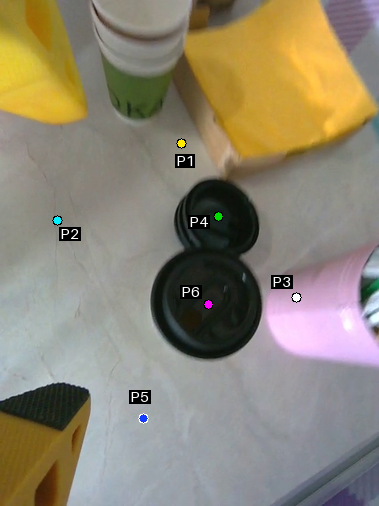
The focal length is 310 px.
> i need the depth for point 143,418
313mm
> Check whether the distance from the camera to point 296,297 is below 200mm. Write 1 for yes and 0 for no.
0
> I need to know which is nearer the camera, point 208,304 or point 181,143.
Point 208,304
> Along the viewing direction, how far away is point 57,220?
345mm
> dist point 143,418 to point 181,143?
320mm
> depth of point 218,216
347mm
